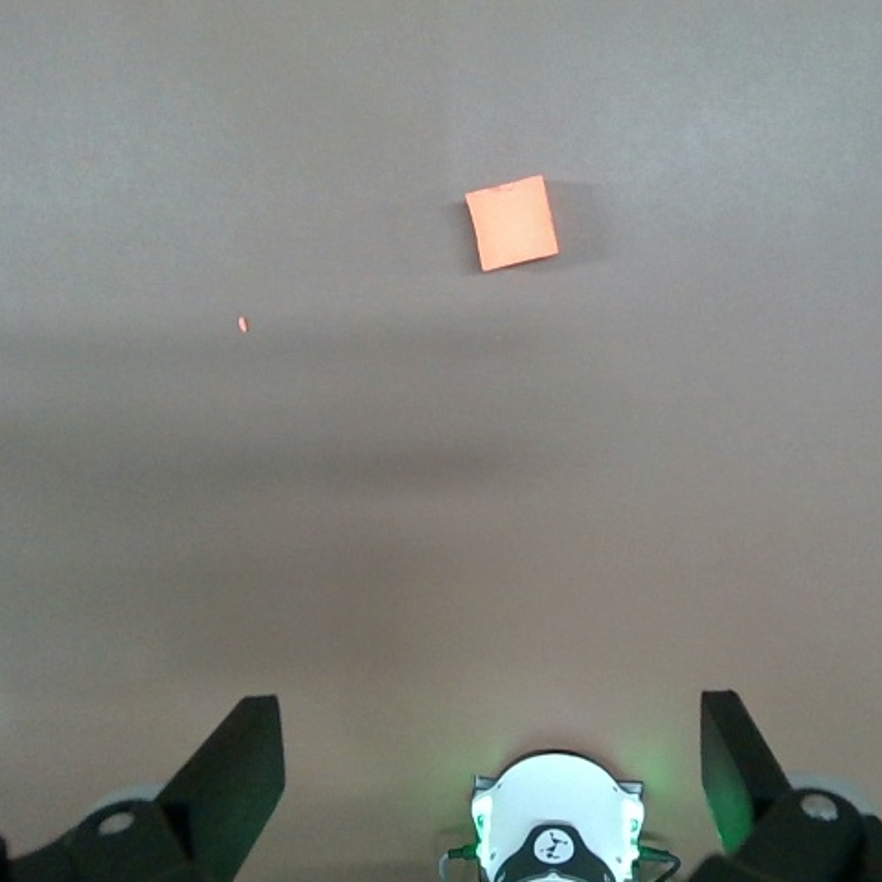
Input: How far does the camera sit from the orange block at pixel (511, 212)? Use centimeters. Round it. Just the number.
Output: 59
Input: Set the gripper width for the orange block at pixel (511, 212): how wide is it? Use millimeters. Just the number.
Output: 62
